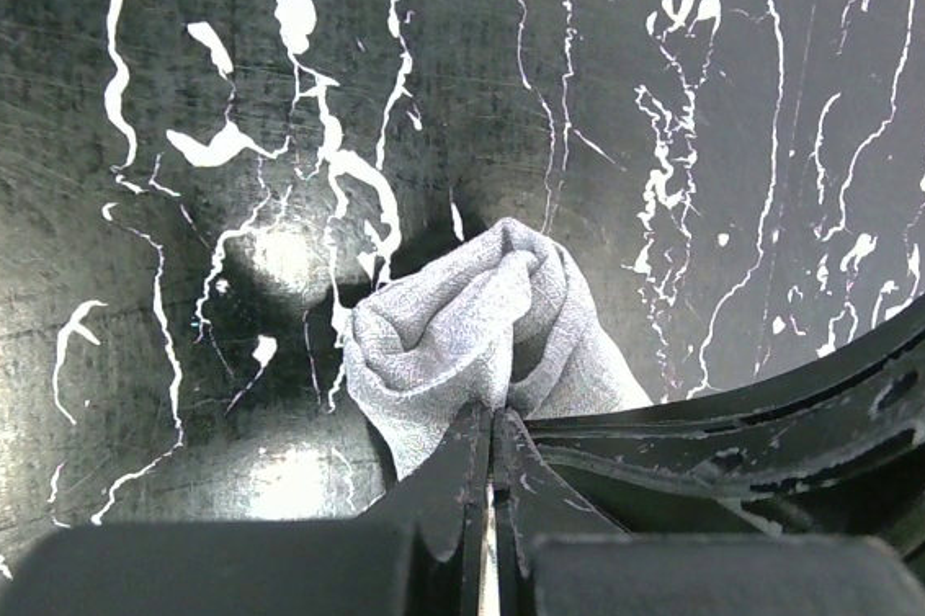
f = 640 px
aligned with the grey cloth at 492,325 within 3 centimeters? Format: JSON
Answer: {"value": true}
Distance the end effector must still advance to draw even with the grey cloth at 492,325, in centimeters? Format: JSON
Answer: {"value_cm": 1.5}
